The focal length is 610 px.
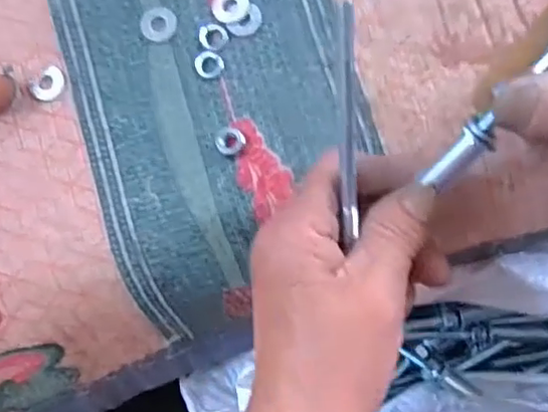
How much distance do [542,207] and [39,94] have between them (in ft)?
0.856

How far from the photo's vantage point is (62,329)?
316 mm

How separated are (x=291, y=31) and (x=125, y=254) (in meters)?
0.140

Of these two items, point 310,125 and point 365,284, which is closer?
point 365,284

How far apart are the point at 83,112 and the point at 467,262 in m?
0.224

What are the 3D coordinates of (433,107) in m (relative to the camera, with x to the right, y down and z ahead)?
(0.075, -0.047, 0.291)

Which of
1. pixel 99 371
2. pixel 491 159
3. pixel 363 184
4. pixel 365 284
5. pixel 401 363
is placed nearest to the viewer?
pixel 365 284

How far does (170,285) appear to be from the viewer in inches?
12.12

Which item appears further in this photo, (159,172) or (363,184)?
(159,172)

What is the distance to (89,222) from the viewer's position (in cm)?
30.5

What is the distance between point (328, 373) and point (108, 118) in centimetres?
17.3

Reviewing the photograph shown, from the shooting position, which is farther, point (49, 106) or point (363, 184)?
point (49, 106)

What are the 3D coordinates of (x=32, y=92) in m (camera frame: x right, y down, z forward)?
(-0.126, -0.059, 0.312)

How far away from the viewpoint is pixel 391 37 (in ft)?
0.998

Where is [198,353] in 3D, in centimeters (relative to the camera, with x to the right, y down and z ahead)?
(-4.4, 8.6, 35.8)

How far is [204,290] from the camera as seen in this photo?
0.314 m

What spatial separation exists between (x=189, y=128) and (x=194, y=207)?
0.135 ft

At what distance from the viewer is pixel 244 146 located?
0.302m

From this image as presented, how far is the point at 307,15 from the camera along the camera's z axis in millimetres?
309

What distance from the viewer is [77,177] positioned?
309 mm

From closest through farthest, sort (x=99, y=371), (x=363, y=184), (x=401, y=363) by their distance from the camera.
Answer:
(x=363, y=184), (x=99, y=371), (x=401, y=363)

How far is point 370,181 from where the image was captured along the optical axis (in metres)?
0.251
